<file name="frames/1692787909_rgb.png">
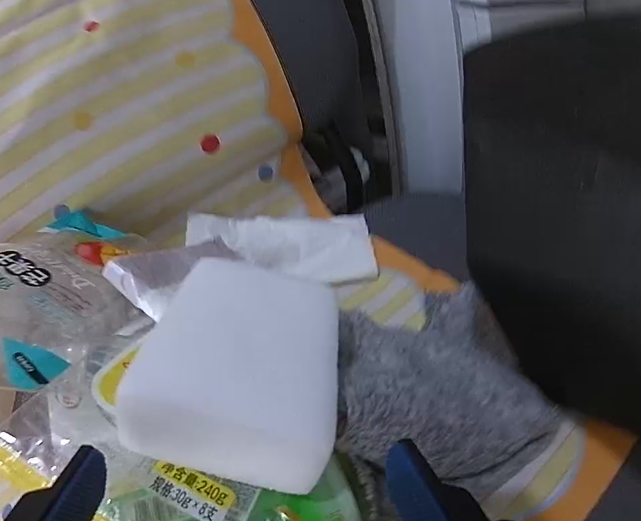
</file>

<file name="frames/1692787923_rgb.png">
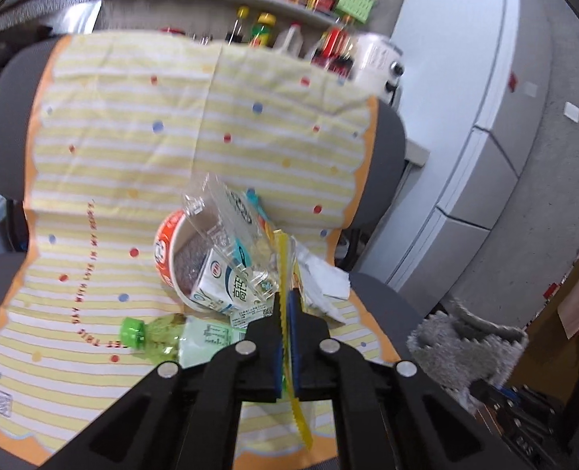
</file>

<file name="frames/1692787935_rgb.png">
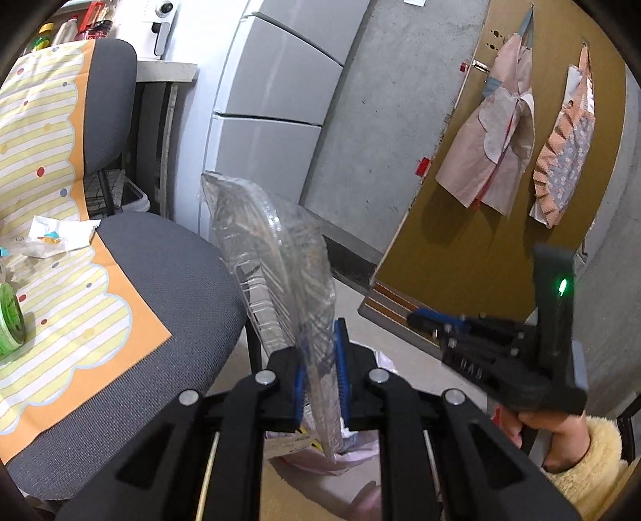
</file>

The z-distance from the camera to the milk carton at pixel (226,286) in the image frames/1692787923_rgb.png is 27.4 cm.
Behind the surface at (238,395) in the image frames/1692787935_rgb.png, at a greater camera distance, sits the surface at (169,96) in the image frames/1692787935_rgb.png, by 34.1 cm.
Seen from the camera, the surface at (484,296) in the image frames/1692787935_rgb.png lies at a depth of 86.9 cm.
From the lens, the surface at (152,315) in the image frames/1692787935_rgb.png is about 20.1 cm away.
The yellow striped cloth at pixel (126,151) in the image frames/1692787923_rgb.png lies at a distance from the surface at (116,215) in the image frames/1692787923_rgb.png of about 9.6 cm.
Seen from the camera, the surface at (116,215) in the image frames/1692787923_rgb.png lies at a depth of 29.3 cm.
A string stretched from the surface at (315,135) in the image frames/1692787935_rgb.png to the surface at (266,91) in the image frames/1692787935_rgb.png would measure 34.8 cm.
